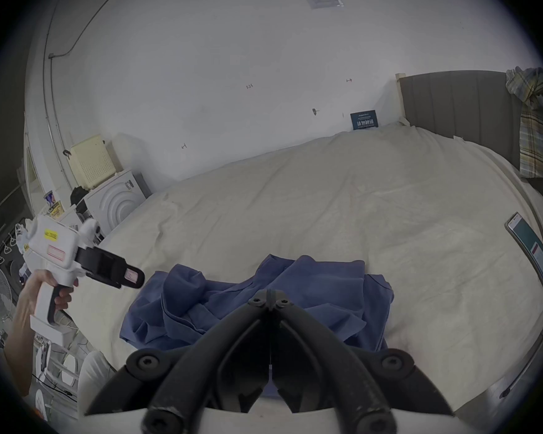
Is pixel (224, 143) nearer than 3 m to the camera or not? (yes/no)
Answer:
yes
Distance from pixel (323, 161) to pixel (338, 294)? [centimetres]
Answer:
53.2 cm
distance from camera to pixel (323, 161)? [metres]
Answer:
0.602 m
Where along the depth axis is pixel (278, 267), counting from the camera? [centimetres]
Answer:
25.8 cm
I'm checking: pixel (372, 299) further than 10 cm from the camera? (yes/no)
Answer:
yes
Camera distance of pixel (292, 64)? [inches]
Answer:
31.1 in
